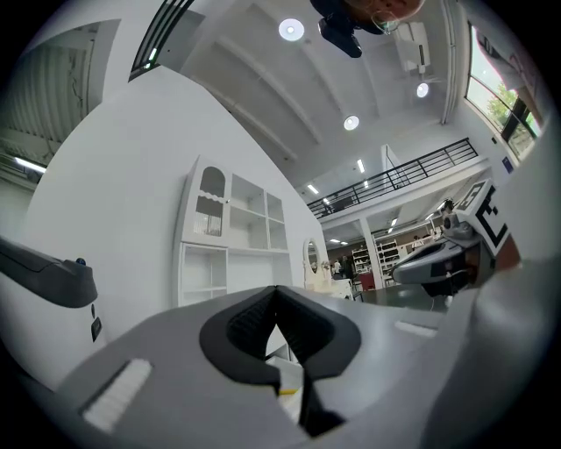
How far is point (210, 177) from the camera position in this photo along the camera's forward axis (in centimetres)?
85.6

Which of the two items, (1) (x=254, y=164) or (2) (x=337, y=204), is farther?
(2) (x=337, y=204)

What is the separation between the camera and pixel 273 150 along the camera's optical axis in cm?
517.6

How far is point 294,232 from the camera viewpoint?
209.1cm

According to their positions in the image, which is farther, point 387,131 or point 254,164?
point 387,131

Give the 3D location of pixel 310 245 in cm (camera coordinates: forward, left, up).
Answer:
(238.0, -58.6, -41.4)

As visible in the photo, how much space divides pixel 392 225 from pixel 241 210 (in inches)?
294.31

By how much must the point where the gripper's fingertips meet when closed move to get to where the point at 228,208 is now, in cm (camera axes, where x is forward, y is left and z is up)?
(79.4, 36.8, 15.6)

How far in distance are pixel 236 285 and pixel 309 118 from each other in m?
5.670

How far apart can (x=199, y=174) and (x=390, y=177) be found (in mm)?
6002

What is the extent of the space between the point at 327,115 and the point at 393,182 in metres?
3.552

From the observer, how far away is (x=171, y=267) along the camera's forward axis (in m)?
0.699

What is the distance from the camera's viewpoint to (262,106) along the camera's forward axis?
12.374 ft

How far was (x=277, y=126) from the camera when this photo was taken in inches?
176.13

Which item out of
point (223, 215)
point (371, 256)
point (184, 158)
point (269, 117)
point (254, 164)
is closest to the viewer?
point (223, 215)

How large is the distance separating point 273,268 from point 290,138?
5314 millimetres

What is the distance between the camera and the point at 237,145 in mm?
1620

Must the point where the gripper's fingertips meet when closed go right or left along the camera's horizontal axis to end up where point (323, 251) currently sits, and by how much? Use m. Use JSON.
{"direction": "right", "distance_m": 0.990}

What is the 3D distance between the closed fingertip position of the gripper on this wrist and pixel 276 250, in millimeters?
1112

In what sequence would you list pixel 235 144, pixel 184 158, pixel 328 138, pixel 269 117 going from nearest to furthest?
pixel 184 158
pixel 235 144
pixel 269 117
pixel 328 138

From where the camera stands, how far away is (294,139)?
16.225 ft

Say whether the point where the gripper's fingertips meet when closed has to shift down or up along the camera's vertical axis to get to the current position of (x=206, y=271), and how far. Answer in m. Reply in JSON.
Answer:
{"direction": "down", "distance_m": 0.308}

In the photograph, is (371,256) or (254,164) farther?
(371,256)

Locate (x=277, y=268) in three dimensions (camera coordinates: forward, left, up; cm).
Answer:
(138.8, 1.7, -50.1)

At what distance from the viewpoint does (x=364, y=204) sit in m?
4.345

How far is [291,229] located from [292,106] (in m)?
4.605

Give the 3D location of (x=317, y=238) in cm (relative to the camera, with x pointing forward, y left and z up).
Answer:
(277.1, -83.5, -33.2)
